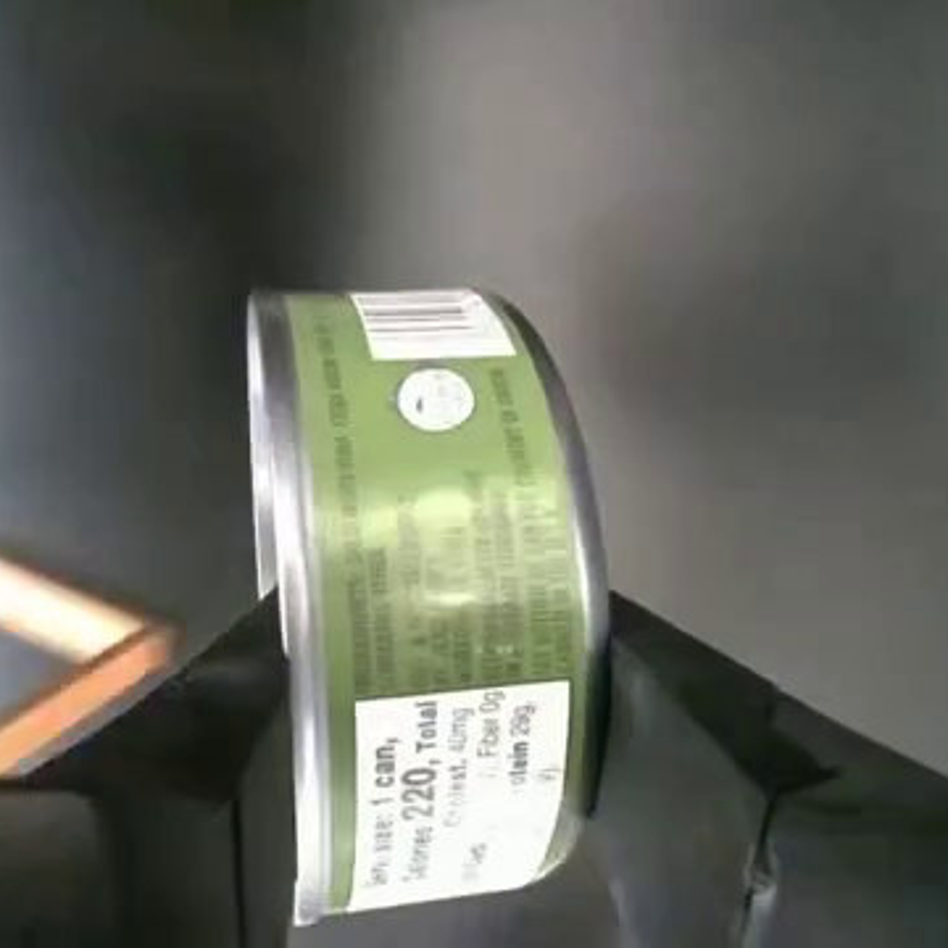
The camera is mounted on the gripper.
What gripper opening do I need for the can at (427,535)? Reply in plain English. The breadth of the can at (427,535) is about 0.034 m.
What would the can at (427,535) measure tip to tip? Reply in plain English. Physically, the can at (427,535) is about 0.072 m in length.
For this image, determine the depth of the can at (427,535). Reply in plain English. The camera's distance to the can at (427,535) comes out to 0.087 m.
